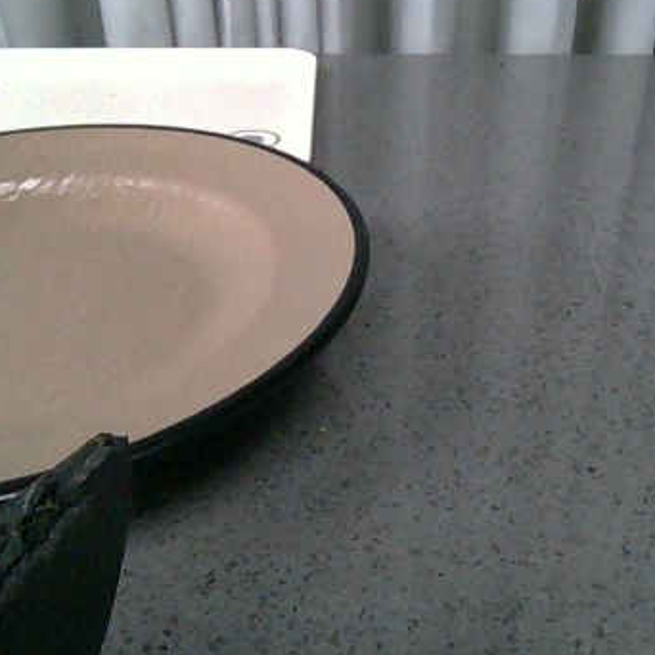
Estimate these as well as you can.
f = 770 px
Input: Tell me the sideways distance I'd have to cover to line up with the plate seen at (18, 295). Answer in a sentence.
Output: The horizontal offset in the image from the tool tip to the plate seen at (18, 295) is 13.6cm to the left.
Input: Tell me the distance from the viewpoint to the plate seen at (18, 295). Answer in a sentence.
Output: From the lens, the plate seen at (18, 295) is about 28.1cm away.
